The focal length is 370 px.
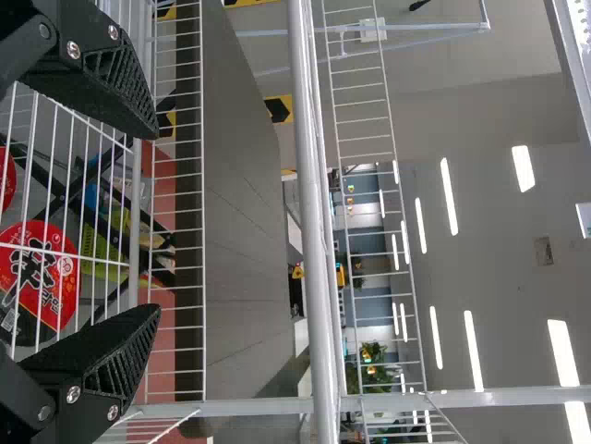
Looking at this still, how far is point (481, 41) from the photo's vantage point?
1580 mm

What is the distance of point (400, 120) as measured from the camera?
5.896 feet

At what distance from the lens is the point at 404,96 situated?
1605 mm

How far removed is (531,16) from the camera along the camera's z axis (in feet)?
5.151

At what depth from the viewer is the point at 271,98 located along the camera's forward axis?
1693 mm

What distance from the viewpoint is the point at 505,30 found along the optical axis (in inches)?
61.97

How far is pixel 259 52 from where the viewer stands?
1.755m

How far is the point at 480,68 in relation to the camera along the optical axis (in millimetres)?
1551

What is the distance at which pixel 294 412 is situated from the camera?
438mm
